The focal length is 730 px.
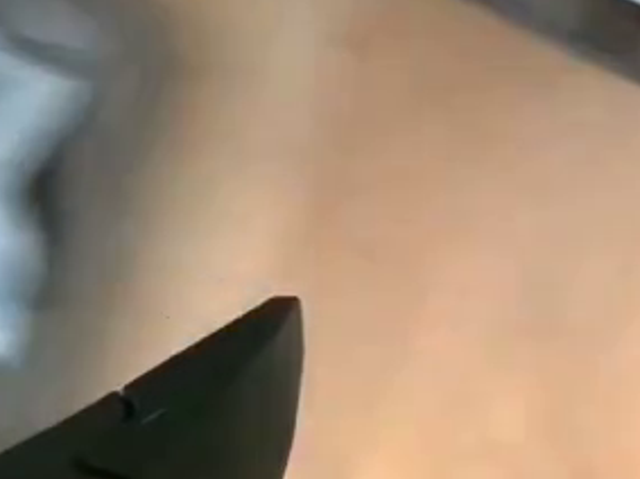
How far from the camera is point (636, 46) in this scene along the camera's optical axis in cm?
18.9

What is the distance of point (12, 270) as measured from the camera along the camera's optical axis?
210 millimetres

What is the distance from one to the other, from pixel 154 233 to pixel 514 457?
5.03 inches

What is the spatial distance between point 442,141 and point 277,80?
4.8 cm

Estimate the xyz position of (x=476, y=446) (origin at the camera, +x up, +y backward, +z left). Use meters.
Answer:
(-0.064, -0.226, -0.049)

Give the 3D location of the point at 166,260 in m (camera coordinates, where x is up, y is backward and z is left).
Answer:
(-0.006, -0.215, 0.042)

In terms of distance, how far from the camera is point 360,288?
214 mm

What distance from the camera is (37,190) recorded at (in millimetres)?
211

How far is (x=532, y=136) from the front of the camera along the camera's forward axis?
0.652 feet

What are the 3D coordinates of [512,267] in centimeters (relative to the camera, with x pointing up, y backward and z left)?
(-0.8, -21.0, -5.6)

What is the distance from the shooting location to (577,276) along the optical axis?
209mm

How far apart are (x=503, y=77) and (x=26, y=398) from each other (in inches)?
6.49

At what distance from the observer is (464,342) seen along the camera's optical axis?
0.217 meters

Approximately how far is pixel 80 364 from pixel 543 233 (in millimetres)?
139

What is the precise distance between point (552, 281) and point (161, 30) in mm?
130

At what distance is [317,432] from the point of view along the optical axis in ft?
0.747

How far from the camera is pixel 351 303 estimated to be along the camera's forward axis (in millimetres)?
216

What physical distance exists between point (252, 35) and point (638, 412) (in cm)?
16.1
